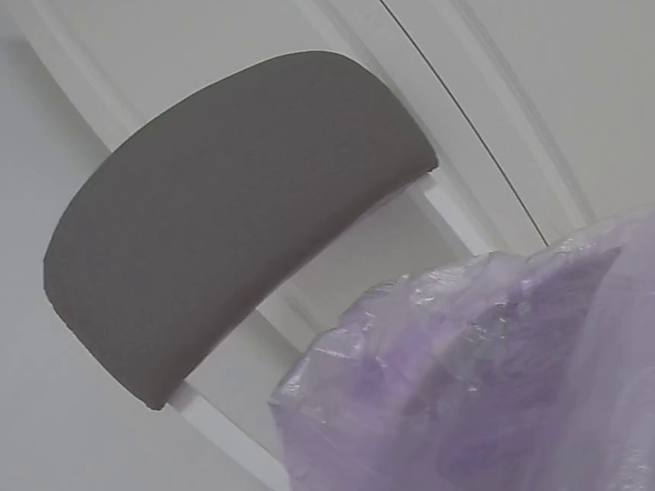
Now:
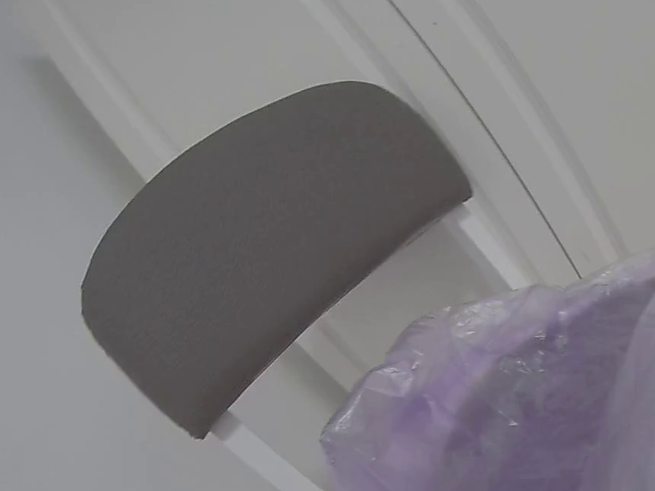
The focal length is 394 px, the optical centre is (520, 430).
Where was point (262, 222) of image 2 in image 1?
[220, 191]
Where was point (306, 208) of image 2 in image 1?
[265, 177]
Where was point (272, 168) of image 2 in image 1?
[232, 137]
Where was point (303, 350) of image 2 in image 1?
[270, 325]
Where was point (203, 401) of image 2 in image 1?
[160, 371]
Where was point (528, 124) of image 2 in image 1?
[498, 93]
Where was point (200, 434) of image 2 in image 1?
[157, 405]
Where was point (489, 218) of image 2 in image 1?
[455, 188]
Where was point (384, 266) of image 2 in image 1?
[350, 238]
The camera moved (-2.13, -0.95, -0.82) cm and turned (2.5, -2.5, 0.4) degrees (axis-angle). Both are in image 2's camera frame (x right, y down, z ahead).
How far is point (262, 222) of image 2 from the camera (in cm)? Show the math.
Same point in image 1: (220, 191)
Lens distortion: too large to triangulate
Depth ≈ 27.8 cm
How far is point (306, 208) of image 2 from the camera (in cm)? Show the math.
Same point in image 1: (265, 177)
Lens distortion: too large to triangulate
Depth ≈ 29.8 cm
